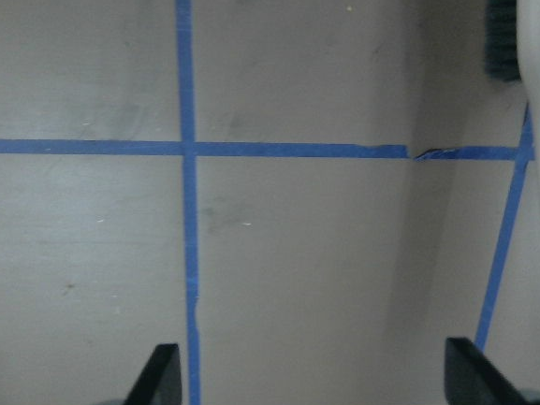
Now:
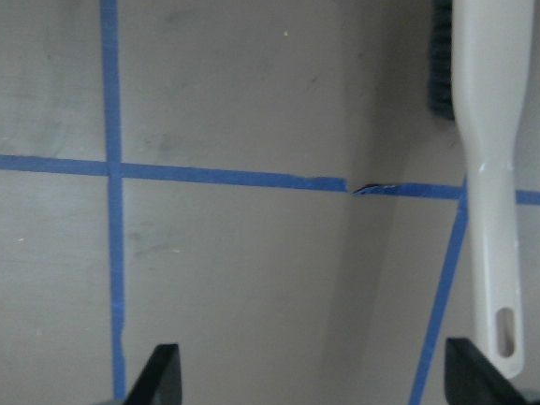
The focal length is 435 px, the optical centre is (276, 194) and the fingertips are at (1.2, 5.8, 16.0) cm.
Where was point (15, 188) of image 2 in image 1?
[95, 171]
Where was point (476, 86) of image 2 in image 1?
out of view
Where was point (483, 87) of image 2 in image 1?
out of view
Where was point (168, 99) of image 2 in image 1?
[239, 78]
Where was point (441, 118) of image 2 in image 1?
[499, 80]
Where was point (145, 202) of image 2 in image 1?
[218, 178]
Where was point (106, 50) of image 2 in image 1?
[180, 34]
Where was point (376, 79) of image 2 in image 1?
[435, 47]
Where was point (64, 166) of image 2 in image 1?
[141, 148]
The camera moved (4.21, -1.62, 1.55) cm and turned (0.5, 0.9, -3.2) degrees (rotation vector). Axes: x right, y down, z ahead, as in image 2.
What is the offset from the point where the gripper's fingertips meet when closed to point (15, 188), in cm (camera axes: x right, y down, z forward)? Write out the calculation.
Match in image 1: (95, 171)
Lens distortion: small
Without the rotation = (95, 171) rotated by (-0.5, -0.9, 3.2) degrees = (89, 164)
Parallax in x = 89 − 15 = 74 px
Pixels from centre = 89 − 276 = -187 px
Depth = (focal length × move right − pixels from centre × move ahead) ÷ parallax = (435 × 4.21 − (-187) × 1.55) ÷ 74 = (1831.35 − (-289.85)) ÷ 74 = 2121.2 ÷ 74 = 28.7 cm
Right of the camera = (x − centre x) × depth ÷ focal length = (15 − 276) × 28.7 ÷ 435 = -17.2 cm
Down from the camera = (y − centre y) × depth ÷ focal length = (188 − 194) × 28.7 ÷ 435 = -0.4 cm
From the fingertips = (right, down, depth) − fingertips = (-17.2, -0.4, 28.7) − (1.2, 5.8, 16.0) = (-18.4, -6.2, 12.7) cm
Between the fingers? no
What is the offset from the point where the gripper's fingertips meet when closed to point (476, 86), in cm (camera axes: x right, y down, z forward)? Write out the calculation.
Match in image 1: out of view, so can't triangulate
Estimated depth ≈ 22.2 cm
Right of the camera = (x − centre x) × depth ÷ focal length = (476 − 276) × 22.2 ÷ 435 = 10.2 cm
Down from the camera = (y − centre y) × depth ÷ focal length = (86 − 194) × 22.2 ÷ 435 = -5.5 cm
From the fingertips = (right, down, depth) − fingertips = (10.2, -5.5, 22.2) − (1.2, 5.8, 16.0) = (9.0, -11.3, 6.2) cm
Between the fingers? no
